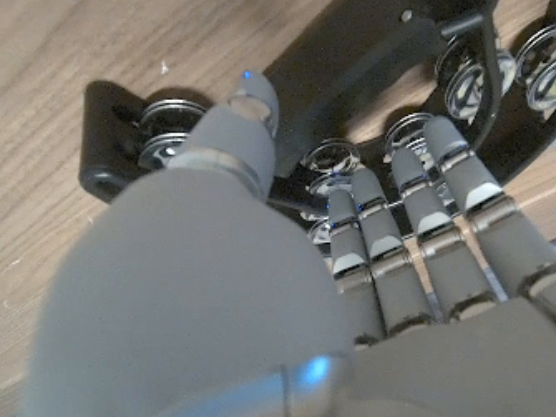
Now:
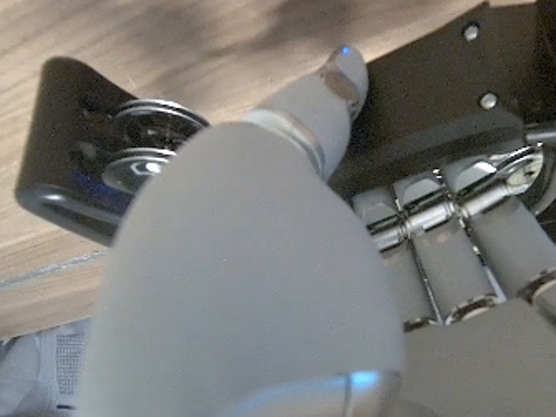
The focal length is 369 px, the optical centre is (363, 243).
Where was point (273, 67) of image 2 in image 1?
hidden
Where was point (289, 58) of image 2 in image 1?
hidden
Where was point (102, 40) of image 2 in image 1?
hidden
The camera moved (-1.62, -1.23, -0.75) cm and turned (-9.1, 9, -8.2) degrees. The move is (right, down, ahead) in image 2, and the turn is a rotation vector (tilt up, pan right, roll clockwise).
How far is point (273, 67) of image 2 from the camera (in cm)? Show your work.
In image 1: hidden, so can't triangulate
Depth by eye ≈ 20.0 cm
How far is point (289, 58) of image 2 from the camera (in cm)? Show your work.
In image 1: hidden, so can't triangulate
Depth by eye ≈ 19.7 cm
